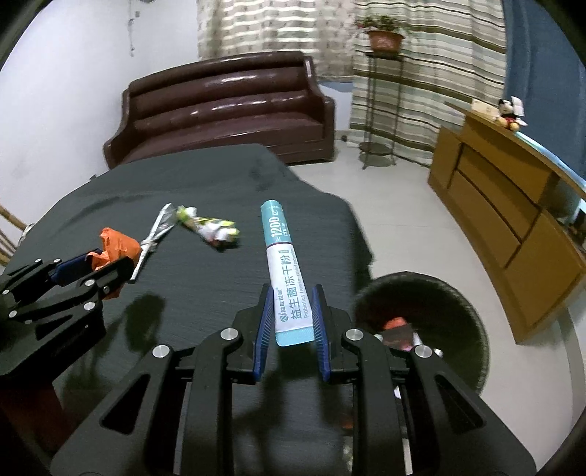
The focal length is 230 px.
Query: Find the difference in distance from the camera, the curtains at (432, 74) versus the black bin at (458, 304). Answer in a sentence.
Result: With the black bin at (458, 304) set to zero depth, the curtains at (432, 74) sit at 0.90 m.
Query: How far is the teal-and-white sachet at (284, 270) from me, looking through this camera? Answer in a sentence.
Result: In this image, the depth of the teal-and-white sachet at (284, 270) is roughly 0.12 m.
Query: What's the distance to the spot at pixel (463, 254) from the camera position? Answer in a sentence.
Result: The scene depth at the spot at pixel (463, 254) is 0.95 m.
